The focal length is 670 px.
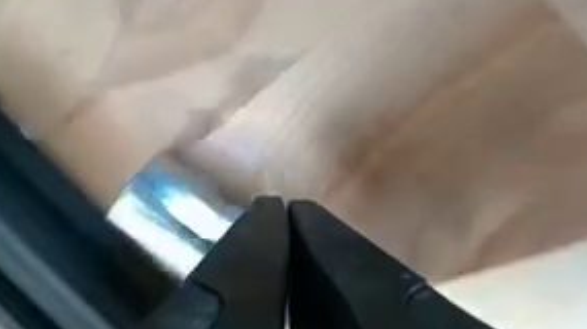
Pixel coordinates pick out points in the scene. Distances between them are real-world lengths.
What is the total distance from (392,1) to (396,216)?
3.8 cm

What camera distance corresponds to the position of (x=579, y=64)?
2.97 inches

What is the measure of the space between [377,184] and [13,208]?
0.083m

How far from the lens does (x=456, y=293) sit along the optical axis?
111 mm

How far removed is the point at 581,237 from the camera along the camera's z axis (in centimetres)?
9.1

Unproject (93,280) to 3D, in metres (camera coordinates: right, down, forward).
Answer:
(-0.045, 0.026, 0.146)

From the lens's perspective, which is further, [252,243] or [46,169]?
[46,169]

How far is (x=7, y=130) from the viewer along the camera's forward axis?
143 millimetres

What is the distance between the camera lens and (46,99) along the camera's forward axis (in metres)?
0.138

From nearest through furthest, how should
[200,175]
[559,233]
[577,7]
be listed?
1. [577,7]
2. [559,233]
3. [200,175]

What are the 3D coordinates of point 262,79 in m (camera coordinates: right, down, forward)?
(-0.005, -0.013, 0.102)

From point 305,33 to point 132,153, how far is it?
0.188 ft

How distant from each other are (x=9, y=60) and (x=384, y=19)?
89mm

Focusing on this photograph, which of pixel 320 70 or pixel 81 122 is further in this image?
pixel 81 122

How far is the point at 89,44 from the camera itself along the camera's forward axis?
0.118m

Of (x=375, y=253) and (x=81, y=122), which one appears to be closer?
(x=375, y=253)

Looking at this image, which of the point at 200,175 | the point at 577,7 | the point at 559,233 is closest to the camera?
the point at 577,7

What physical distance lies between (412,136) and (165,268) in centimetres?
7.8

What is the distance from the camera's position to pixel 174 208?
13.1cm

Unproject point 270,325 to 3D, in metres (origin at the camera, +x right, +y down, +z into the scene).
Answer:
(-0.002, 0.016, 0.068)

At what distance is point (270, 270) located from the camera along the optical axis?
0.080 meters

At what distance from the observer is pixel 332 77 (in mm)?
94
